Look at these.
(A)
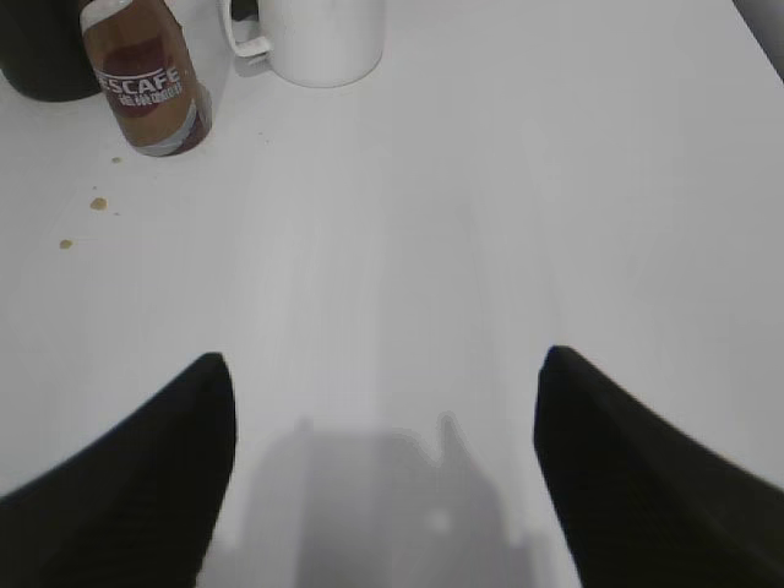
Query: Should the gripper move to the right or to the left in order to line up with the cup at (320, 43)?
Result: left
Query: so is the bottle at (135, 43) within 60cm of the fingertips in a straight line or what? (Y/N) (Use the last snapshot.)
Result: Y
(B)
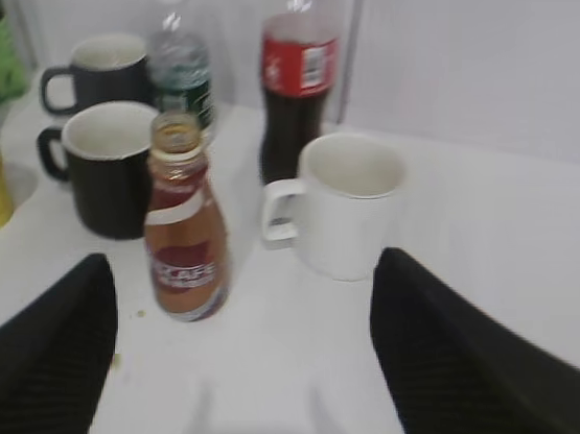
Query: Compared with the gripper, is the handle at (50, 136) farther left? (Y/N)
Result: Y
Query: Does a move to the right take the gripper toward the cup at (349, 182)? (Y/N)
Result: Y
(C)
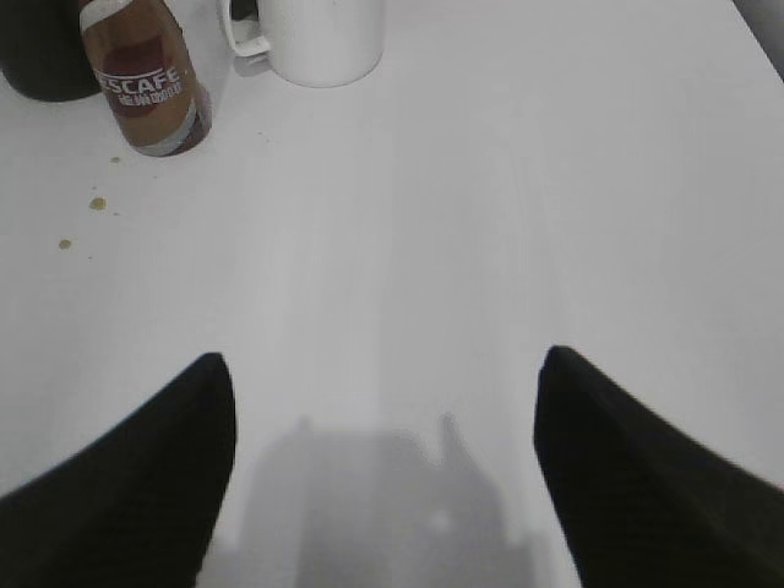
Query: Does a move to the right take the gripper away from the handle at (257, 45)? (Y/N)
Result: Y
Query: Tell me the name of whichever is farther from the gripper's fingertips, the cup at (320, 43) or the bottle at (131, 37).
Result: the cup
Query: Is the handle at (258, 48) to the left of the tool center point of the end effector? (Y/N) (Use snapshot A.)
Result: Y
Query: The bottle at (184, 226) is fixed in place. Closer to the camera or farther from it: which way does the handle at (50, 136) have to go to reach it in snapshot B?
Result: closer
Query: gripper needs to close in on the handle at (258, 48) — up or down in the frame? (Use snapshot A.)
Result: up
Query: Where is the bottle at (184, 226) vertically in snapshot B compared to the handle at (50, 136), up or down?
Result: down
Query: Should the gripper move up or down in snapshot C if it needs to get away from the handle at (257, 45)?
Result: down
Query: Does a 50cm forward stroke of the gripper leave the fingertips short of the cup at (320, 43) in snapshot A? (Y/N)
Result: N
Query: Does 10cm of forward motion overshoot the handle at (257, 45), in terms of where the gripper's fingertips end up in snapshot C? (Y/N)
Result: N
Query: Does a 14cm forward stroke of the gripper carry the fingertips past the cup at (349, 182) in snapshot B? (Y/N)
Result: N
